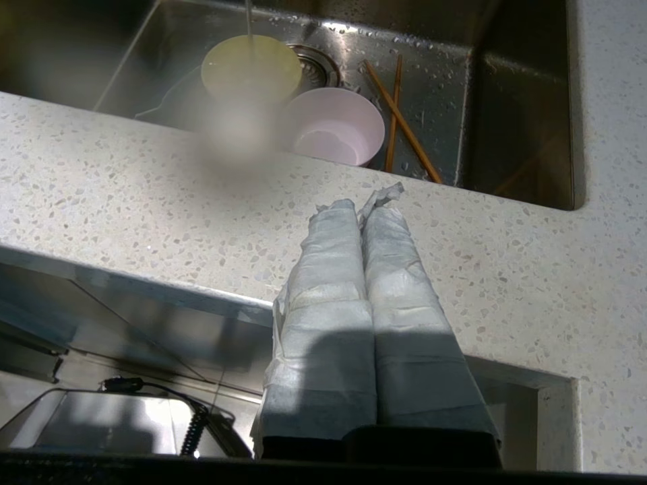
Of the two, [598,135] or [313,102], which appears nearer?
[598,135]

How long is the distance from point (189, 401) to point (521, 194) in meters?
0.663

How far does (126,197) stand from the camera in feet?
0.807

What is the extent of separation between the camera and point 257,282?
0.226 m

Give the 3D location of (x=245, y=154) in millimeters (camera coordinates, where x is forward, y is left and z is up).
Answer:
(262, 47, 53)

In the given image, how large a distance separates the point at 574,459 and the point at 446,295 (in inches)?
3.61

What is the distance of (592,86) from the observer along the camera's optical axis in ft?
0.998

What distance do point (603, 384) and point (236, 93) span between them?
1.536 feet

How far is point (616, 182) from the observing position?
26.5 centimetres

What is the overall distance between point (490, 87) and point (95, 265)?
1.544 feet

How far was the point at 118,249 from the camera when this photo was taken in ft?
0.761

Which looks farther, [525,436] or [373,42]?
[373,42]

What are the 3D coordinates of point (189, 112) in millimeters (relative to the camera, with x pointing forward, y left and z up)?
(556, 173, 168)

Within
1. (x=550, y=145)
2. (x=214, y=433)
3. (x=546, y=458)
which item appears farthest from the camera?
(x=214, y=433)

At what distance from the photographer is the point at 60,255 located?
0.754 feet

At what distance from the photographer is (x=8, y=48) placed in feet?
1.373

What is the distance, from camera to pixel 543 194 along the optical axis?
31.4 cm

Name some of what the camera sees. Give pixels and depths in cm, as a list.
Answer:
- worktop [555, 269]: 23.5 cm
